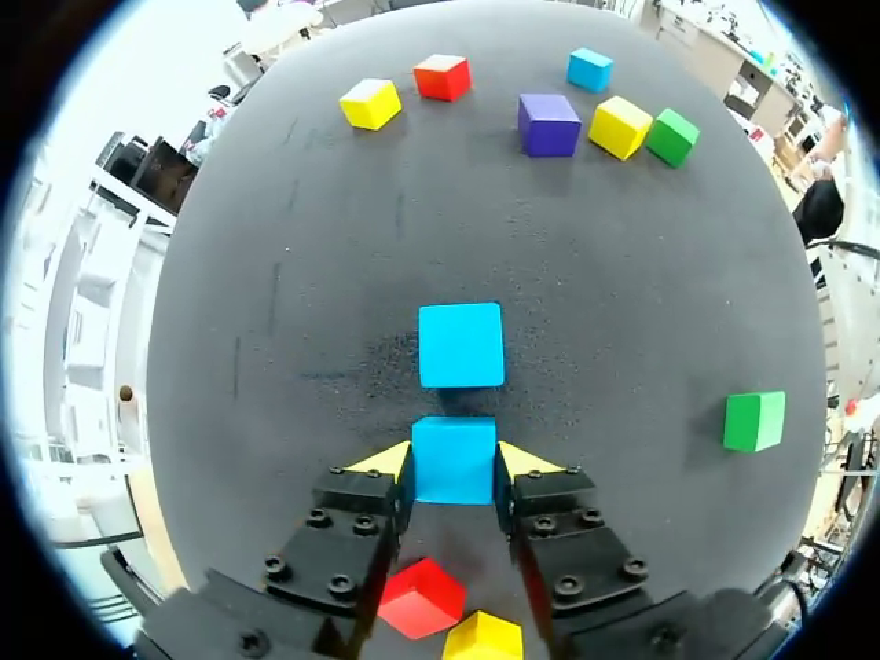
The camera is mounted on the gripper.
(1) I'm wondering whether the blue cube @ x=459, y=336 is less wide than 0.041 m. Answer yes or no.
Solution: yes
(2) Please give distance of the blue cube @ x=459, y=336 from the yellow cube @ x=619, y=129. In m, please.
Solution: Straight line: 0.161 m.
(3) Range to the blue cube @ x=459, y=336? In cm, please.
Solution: I'd estimate 10.5 cm.
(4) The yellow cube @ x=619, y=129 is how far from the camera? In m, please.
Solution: 0.121 m or so.
